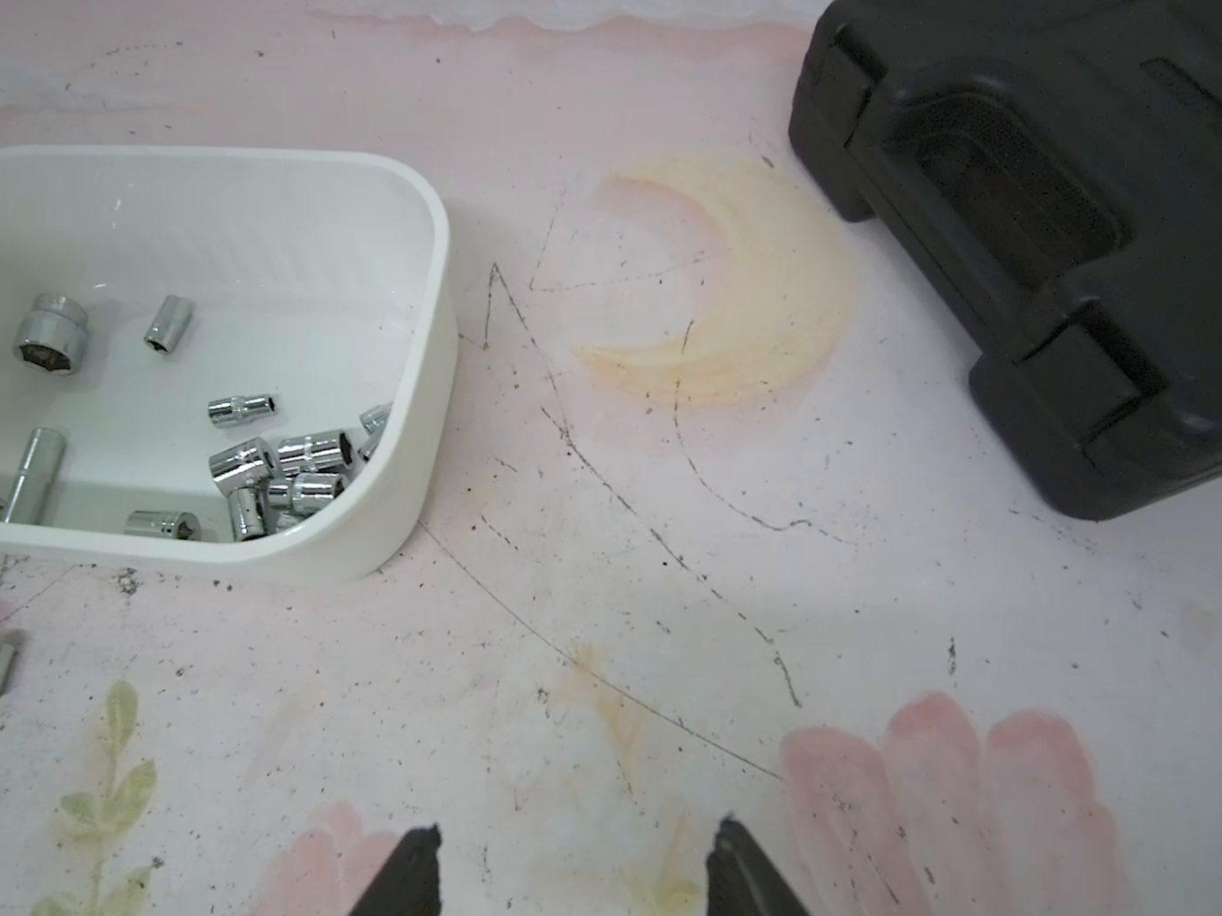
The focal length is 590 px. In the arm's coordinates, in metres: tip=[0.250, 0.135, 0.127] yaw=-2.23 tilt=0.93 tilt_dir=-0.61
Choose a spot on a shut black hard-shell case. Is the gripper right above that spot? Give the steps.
Shut black hard-shell case: at (1158, 229)
Going straight down, the gripper lands at: (588, 850)
Gap right in the picture ≈ 0.199 m
Gap up in the picture ≈ 0.178 m
Picture right, in the arm's axes = (cos(yaw), sin(yaw)) = (cos(-2.23), sin(-2.23)) = (-0.612, -0.790)
Picture up, in the arm's axes = (-sin(yaw), cos(yaw)) = (0.790, -0.612)
Move = gap right * picture right + gap up * picture up = 0.199 * (-0.612, -0.790) + 0.178 * (0.790, -0.612) = (0.019, -0.266) m
Goal = tip + move = (0.250, 0.135) + (0.019, -0.266) = (0.269, -0.131) m
Length of the move = sqrt(0.019^2 + (-0.266)^2) = 0.267 m
Lined up (within 0.02 m)? 0.267 >= 0.02, so no
